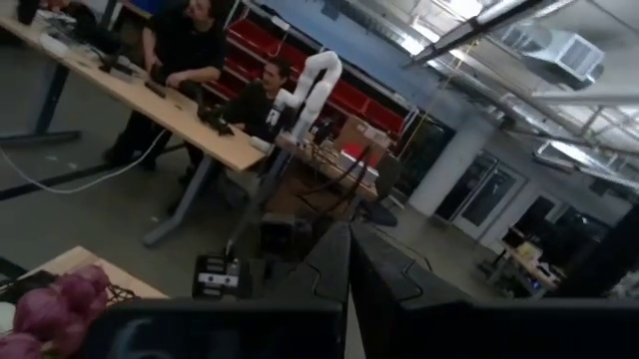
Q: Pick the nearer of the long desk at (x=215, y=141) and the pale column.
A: long desk
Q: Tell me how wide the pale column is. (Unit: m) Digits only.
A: 0.47
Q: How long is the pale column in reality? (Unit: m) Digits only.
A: 1.77
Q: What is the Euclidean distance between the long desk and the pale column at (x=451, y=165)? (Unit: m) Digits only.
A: 4.20
